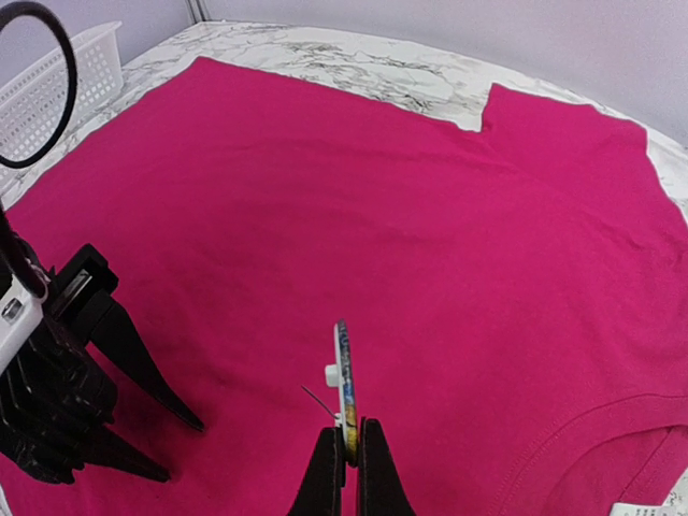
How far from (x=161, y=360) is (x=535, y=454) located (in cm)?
21.6

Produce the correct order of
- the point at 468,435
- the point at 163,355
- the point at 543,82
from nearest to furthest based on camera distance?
the point at 468,435
the point at 163,355
the point at 543,82

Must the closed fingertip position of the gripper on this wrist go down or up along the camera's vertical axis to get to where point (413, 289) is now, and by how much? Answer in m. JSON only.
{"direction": "up", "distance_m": 0.032}

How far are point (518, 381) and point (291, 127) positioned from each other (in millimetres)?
278

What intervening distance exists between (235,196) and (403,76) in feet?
0.762

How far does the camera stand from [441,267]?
0.219m

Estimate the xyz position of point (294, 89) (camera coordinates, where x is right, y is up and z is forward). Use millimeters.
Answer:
(-45, 181, 376)

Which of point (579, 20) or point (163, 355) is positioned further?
point (579, 20)

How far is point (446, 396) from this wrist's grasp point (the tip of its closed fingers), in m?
0.098

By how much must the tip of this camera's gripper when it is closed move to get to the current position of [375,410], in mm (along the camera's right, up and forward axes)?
(19, -25, 80)

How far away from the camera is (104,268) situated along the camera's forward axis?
143mm

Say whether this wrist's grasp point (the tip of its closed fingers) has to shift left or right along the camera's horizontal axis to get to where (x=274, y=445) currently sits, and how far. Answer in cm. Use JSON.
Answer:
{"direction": "left", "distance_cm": 3.2}

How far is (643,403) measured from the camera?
5.61 inches

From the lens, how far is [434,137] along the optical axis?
29.5 cm

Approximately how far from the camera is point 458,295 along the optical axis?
20.6cm

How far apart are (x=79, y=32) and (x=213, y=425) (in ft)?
2.520

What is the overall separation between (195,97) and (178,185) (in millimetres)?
173

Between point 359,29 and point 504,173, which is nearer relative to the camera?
point 504,173

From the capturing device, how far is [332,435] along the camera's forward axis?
0.086 m

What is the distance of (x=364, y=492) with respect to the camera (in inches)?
2.53

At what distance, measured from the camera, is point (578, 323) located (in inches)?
7.15

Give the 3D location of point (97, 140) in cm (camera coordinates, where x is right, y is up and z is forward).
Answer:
(-30.6, 14.8, 39.3)

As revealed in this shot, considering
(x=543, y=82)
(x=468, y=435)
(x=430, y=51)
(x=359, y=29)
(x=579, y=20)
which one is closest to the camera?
(x=468, y=435)

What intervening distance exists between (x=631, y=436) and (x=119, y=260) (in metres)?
0.360

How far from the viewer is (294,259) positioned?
0.237 meters

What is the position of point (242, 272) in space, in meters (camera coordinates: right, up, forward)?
(-0.061, -0.011, 0.237)

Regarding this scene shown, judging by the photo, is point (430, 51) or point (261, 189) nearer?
point (261, 189)
